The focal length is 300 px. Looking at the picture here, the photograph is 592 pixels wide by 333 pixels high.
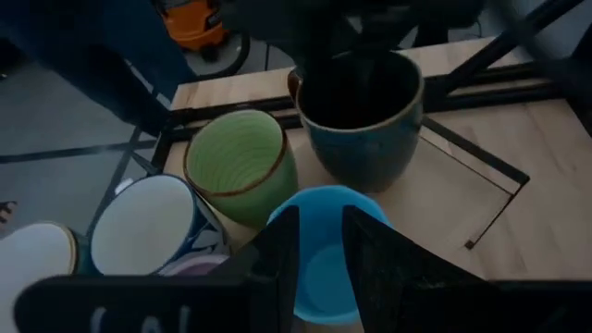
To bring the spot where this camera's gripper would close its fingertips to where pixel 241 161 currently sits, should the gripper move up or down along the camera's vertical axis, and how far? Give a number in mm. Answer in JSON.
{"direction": "up", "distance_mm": 27}

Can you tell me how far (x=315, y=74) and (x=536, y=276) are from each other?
364 mm

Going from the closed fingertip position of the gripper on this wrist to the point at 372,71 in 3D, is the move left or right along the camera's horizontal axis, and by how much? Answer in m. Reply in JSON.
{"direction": "right", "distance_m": 0.051}

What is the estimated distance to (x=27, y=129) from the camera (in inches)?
90.22

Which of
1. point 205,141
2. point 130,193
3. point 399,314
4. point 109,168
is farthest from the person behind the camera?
point 109,168

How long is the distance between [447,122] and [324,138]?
36.4 centimetres

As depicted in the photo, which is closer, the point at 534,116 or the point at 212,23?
the point at 534,116

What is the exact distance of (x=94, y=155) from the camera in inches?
77.24

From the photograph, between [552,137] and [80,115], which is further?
[80,115]

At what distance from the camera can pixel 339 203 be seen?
21.9 centimetres

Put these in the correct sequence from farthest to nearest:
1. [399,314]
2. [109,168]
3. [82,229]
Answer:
[109,168] → [82,229] → [399,314]

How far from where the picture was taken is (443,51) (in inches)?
23.93

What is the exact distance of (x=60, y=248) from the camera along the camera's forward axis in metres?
0.196

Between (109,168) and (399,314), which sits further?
(109,168)

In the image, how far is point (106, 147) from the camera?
1986mm

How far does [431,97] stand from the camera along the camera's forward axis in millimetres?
508

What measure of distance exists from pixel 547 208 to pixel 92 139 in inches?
96.49

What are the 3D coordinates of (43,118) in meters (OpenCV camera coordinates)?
(-2.011, -0.397, 2.334)

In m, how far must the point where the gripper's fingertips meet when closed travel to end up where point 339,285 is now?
0.170

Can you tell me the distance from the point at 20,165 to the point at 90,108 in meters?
0.590

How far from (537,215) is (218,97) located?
0.616 meters

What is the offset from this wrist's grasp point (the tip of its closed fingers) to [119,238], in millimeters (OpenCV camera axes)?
(-135, 29, 98)

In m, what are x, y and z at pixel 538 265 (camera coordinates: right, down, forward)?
(0.297, 0.118, 0.366)

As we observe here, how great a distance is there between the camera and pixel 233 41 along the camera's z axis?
2305 millimetres

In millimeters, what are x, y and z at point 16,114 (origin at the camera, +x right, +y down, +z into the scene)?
(-2326, -454, 2446)

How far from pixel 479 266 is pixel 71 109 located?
2868 mm

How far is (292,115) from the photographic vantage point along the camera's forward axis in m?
0.583
